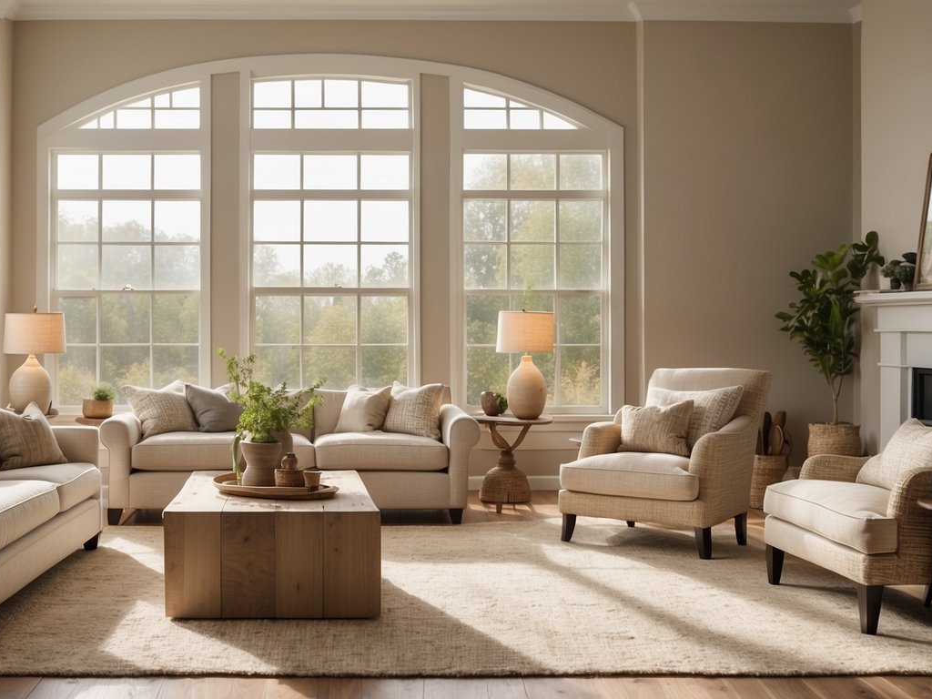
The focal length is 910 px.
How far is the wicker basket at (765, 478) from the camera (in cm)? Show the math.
Edges: (769, 455), (761, 509)
Actual size ~ 38.3 cm
Apparent size = sqrt((769 - 761)**2 + (509 - 455)**2) = 55 px
Depth = focal length * actual size / apparent size = 910 * 38.3 / 55 = 633.7 cm
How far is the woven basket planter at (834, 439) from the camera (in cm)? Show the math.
Edges: (807, 440), (861, 439)
Actual size ~ 36.6 cm
Apparent size = sqrt((861 - 807)**2 + (440 - 439)**2) = 54 px
Depth = focal length * actual size / apparent size = 910 * 36.6 / 54 = 616.8 cm
